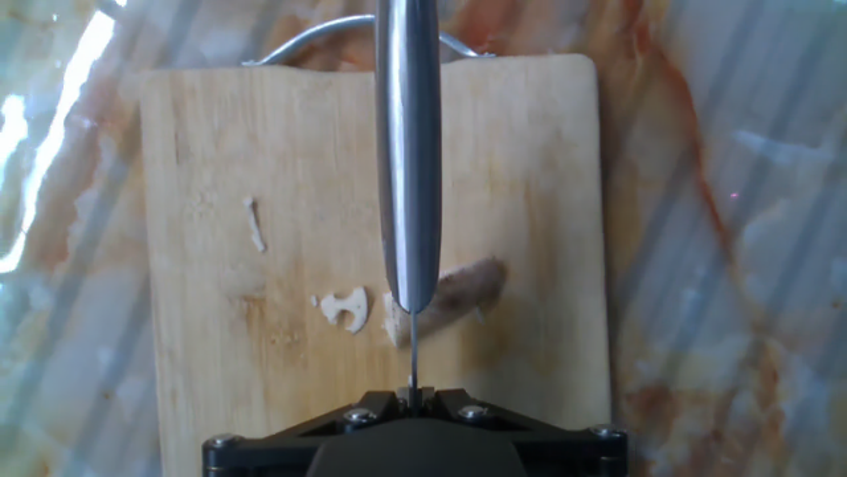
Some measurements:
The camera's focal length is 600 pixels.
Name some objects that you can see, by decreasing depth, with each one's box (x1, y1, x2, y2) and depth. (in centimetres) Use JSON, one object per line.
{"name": "white food slice", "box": [320, 288, 368, 334], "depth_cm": 30.6}
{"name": "wooden cutting board", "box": [142, 56, 610, 476], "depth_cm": 30.4}
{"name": "white food slice", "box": [244, 197, 266, 253], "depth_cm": 30.3}

